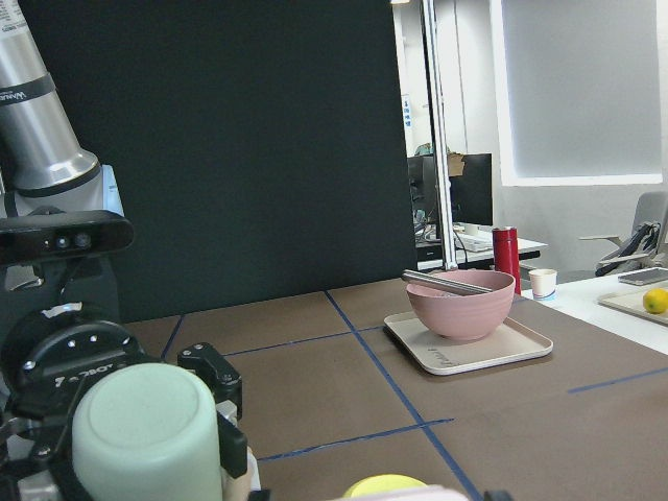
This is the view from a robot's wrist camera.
### What is the depth value of the point at column 394, row 158?
1: 4.7 ft 2: 2.7 ft
1

### What is the depth value of the point at column 216, row 101?
1: 8.3 ft 2: 4.3 ft
2

### What is the depth value of the point at column 346, row 208?
1: 10.1 ft 2: 4.6 ft
2

### What is the depth value of the point at column 132, row 24?
1: 6.2 ft 2: 9.5 ft 3: 4.1 ft
3

